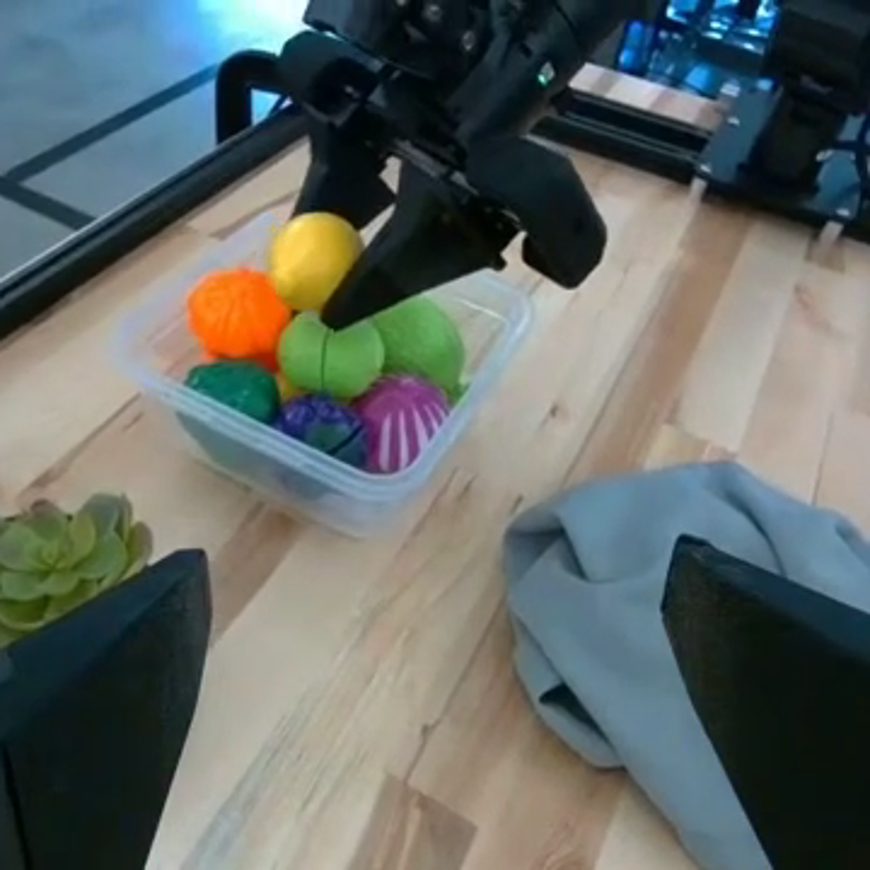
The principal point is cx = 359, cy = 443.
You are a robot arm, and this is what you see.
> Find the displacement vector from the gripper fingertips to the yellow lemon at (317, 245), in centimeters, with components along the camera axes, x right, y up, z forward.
(-2.8, 10.3, 22.3)
